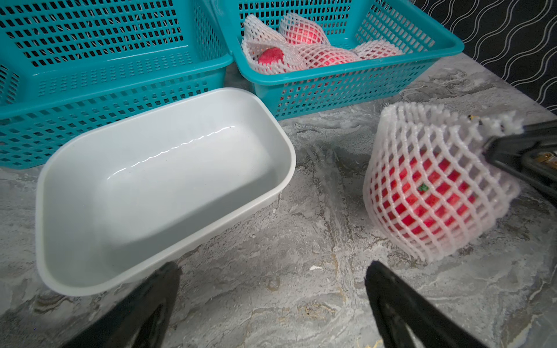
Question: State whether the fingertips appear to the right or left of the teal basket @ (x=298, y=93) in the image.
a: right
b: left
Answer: b

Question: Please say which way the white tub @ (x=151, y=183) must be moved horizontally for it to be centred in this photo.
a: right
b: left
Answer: a

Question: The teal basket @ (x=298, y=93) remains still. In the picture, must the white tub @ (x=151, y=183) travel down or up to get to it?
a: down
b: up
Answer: b

